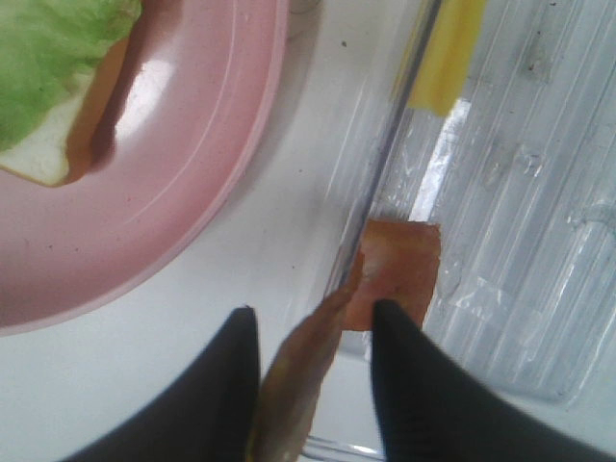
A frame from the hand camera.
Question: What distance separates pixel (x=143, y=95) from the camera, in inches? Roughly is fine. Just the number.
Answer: 6

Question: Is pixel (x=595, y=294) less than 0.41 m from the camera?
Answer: yes

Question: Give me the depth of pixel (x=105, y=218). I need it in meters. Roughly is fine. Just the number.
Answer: 0.17

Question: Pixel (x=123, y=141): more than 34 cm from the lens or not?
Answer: no

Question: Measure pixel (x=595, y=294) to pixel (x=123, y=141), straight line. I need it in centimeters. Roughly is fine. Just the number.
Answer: 19

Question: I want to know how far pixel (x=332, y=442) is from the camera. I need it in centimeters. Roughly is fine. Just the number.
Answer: 21

